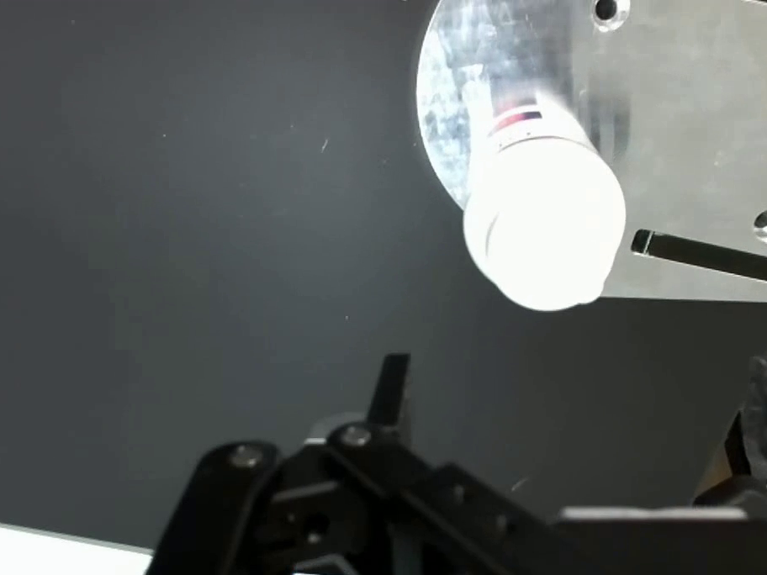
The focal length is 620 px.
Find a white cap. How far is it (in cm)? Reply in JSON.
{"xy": [548, 231], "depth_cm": 18.9}
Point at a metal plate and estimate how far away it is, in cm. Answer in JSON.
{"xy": [708, 160], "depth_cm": 27.3}
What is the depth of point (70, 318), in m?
0.34
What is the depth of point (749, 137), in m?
0.27
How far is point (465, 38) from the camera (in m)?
0.25
